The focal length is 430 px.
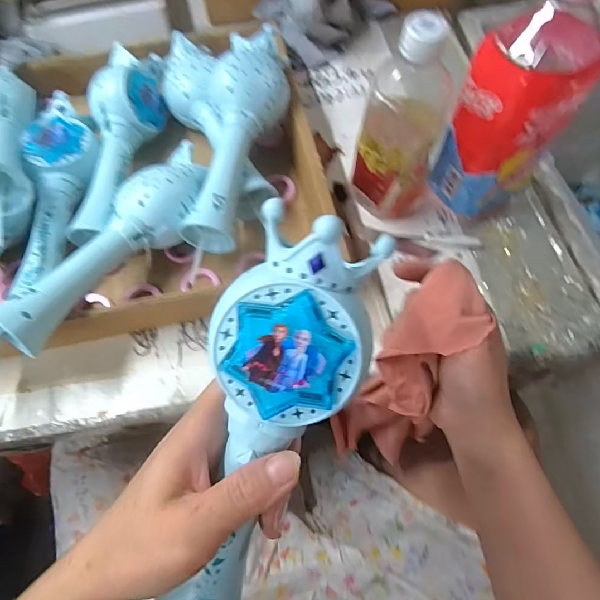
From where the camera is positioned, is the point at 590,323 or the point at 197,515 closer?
the point at 197,515

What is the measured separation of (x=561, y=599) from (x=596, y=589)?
21 mm

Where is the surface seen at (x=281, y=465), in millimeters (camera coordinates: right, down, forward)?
(-9, 78, 207)

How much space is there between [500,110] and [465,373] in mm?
208

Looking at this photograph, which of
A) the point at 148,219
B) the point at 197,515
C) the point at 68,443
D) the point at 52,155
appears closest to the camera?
the point at 197,515

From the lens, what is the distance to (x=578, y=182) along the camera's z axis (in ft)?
2.91

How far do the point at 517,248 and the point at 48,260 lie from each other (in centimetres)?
44.6

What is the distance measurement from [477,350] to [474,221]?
0.676 ft

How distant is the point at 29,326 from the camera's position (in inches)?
12.23

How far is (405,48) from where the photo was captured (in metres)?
0.31

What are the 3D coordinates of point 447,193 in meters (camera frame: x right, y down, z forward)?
(0.146, -0.107, 0.436)

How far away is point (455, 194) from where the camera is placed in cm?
42.9

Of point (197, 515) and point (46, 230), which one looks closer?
point (197, 515)

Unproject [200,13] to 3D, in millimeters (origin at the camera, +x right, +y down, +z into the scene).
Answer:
(-147, -423, 618)

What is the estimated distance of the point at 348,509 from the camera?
0.49m

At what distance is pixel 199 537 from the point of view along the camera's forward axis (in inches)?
7.48

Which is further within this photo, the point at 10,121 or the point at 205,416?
the point at 10,121

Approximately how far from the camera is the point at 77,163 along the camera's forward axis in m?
0.42

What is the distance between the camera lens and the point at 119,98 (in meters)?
0.43

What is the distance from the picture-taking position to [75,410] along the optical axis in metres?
0.37

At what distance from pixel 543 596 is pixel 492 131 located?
1.093 ft

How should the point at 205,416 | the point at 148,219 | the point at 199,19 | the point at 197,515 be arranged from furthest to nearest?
the point at 199,19
the point at 148,219
the point at 205,416
the point at 197,515

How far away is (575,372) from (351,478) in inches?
10.52
